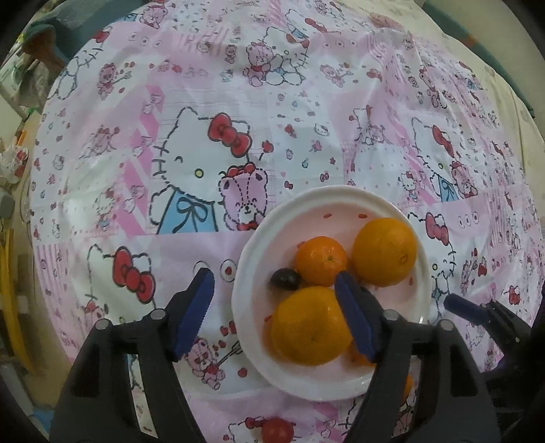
Guess how far point 115,147 is from the lens. Answer: Around 0.157 m
I'd like the distance from the camera to point 285,279. Answer: Around 0.159 m
Which of the two, point 231,392 or point 195,146, is further from the camera? Answer: Point 195,146
